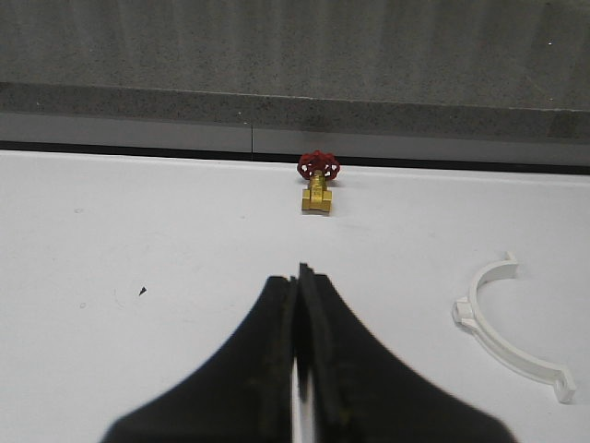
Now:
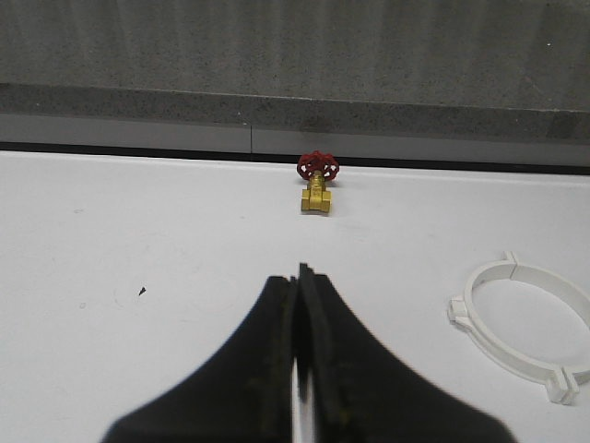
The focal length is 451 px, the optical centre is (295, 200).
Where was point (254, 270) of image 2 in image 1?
[255, 270]
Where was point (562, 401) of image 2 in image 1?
[569, 401]
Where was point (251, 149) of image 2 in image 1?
[251, 148]
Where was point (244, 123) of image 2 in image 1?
[245, 122]
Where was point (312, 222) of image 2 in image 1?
[312, 222]
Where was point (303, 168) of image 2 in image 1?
[304, 168]
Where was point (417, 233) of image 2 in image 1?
[418, 232]
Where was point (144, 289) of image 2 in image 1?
[144, 289]
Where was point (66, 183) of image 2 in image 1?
[66, 182]
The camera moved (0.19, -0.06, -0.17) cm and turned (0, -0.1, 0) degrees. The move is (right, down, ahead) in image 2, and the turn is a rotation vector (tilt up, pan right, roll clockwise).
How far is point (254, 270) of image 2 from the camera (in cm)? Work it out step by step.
Same point in image 1: (255, 270)
Lens distortion: small
Corrected for the turn = (255, 270) rotated by (0, 0.1, 0) degrees = (256, 270)
Disparity in x = 256 - 254 = 2 px, too small to triangulate
Depth by eye ≈ 45.6 cm
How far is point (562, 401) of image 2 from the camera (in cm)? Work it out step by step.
Same point in image 1: (569, 401)
Lens distortion: small
Corrected for the turn = (569, 401) rotated by (0, 0.1, 0) degrees = (570, 401)
Disparity in x = 570 - 562 = 8 px, too small to triangulate
Depth by eye ≈ 35.3 cm
